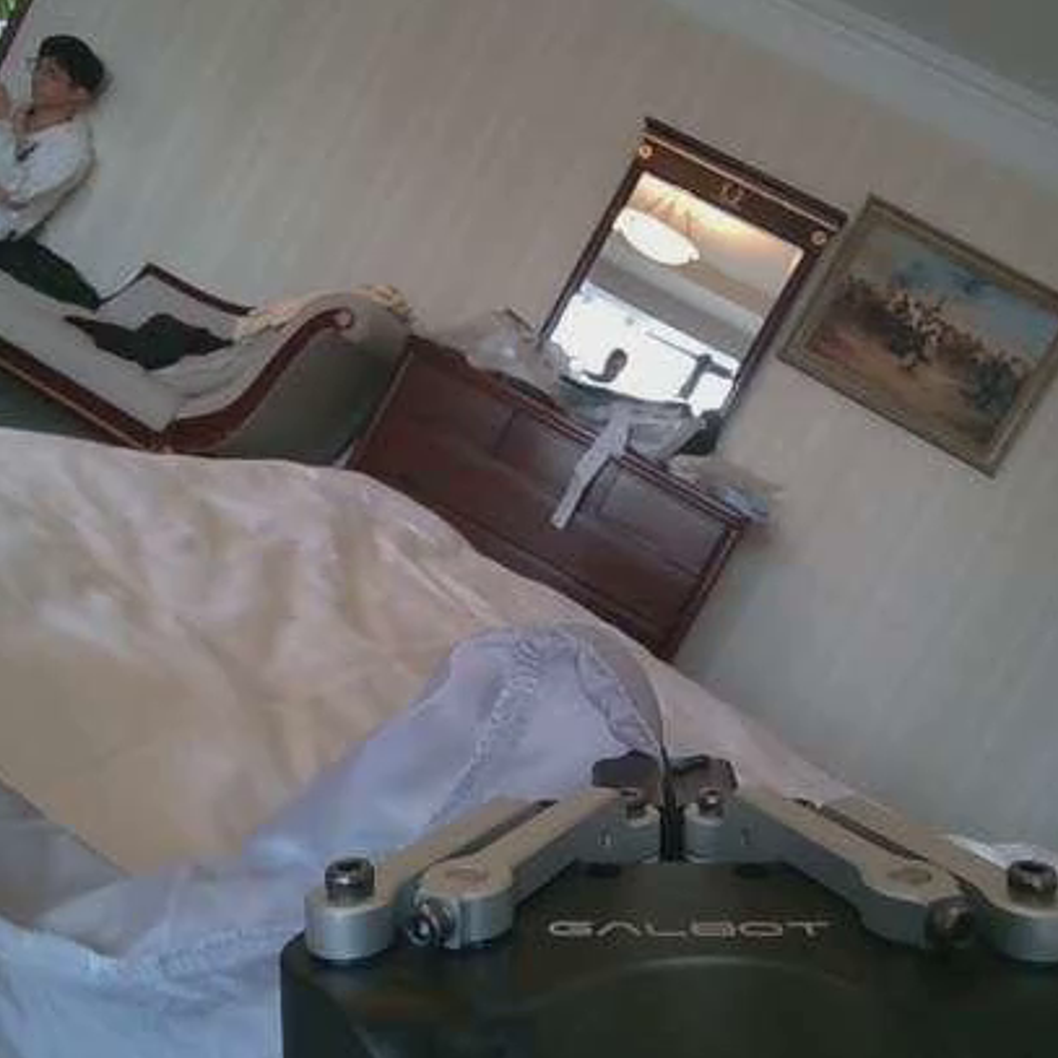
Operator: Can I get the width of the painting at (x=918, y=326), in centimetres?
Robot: 79.5 centimetres
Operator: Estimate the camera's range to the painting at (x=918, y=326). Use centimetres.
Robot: 334.7 centimetres
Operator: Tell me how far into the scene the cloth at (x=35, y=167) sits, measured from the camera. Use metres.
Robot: 3.613 metres
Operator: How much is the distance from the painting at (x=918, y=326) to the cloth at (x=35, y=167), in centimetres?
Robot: 315.0 centimetres
